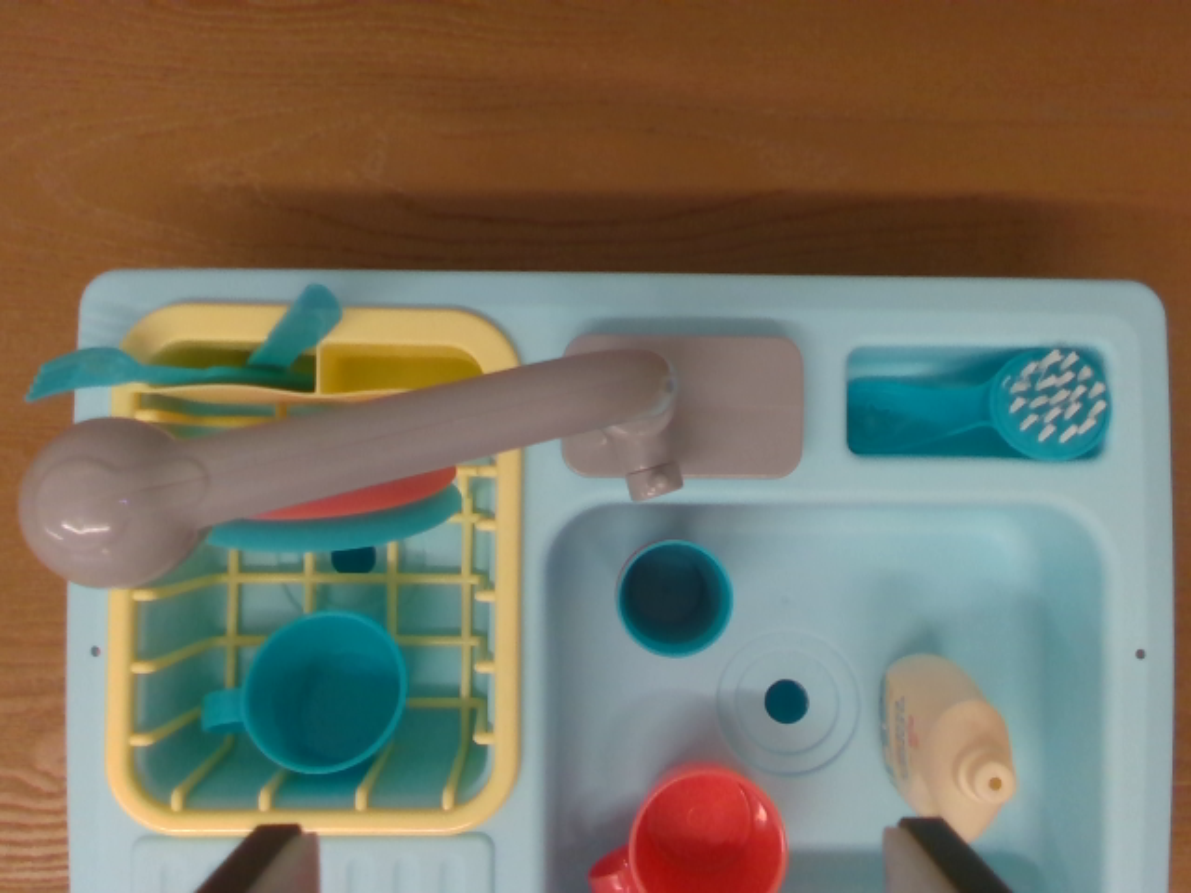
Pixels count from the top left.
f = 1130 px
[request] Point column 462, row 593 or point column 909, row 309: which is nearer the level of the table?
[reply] point column 462, row 593
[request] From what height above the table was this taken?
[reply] roughly 0.500 m
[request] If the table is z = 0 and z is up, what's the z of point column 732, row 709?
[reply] roughly 0.029 m
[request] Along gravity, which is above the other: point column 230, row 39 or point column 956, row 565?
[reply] point column 956, row 565
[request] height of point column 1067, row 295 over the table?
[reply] roughly 0.098 m
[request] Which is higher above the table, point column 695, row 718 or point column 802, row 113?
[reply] point column 695, row 718
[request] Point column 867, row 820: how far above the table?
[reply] roughly 0.027 m
